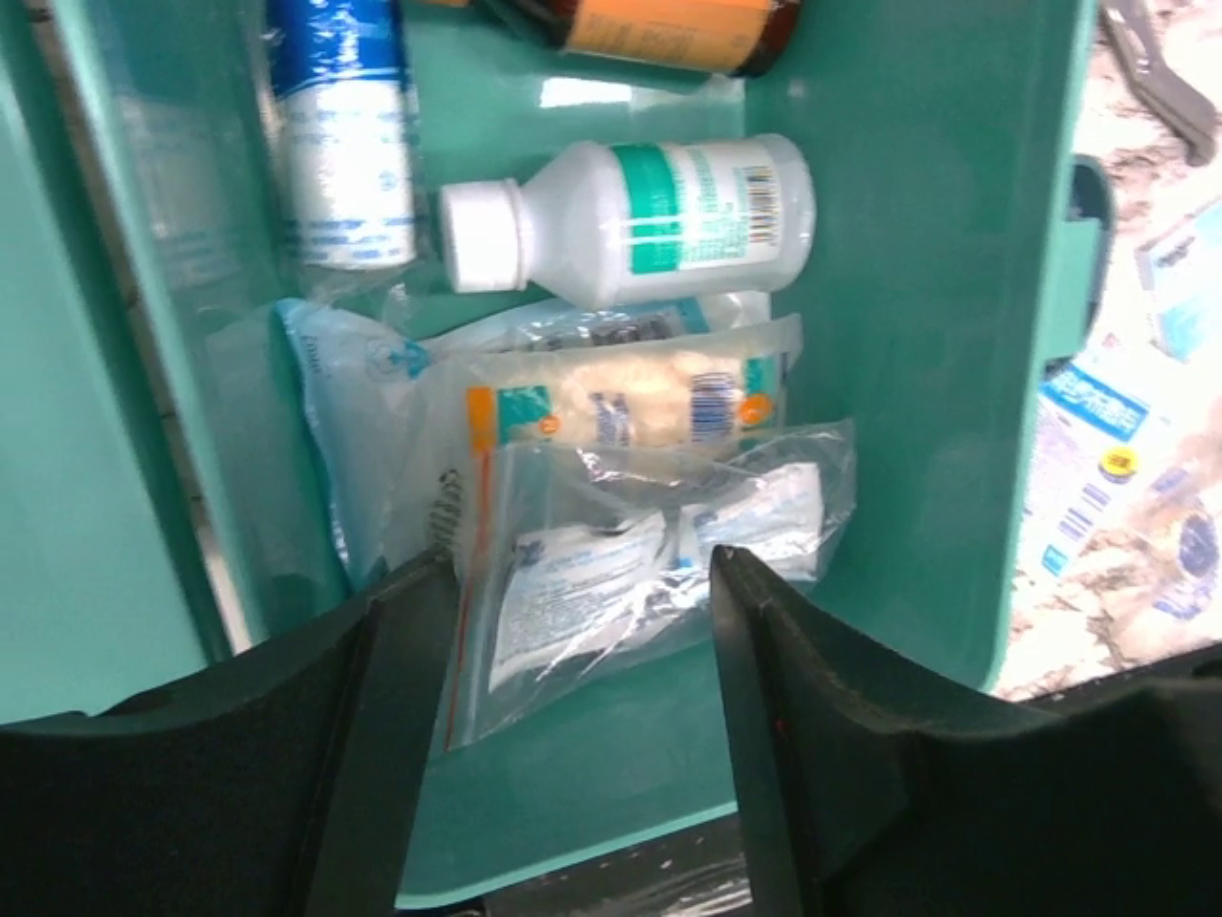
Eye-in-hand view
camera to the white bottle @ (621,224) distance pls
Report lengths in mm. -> About 191 millimeters.
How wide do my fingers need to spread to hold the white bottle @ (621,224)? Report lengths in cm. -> I'd say 4.0 centimeters.
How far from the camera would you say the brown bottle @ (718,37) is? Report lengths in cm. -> Its depth is about 19.0 centimeters.
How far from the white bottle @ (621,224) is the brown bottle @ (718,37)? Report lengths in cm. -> Just about 5.4 centimeters.
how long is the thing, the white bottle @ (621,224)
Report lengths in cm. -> That's around 10.1 centimeters.
